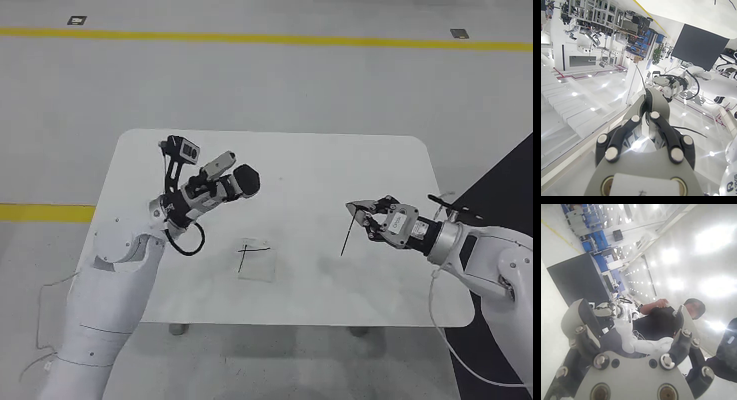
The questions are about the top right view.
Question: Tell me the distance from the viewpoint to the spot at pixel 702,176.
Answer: Its depth is about 304.0cm.

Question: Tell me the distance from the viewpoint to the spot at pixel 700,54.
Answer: Its depth is about 137.6cm.

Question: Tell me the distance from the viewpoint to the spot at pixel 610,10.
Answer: Its depth is about 299.9cm.

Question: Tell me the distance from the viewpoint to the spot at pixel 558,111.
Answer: Its depth is about 315.1cm.

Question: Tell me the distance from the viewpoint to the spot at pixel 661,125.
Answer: Its depth is about 7.9cm.

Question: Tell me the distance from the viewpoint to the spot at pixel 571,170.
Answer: Its depth is about 241.2cm.

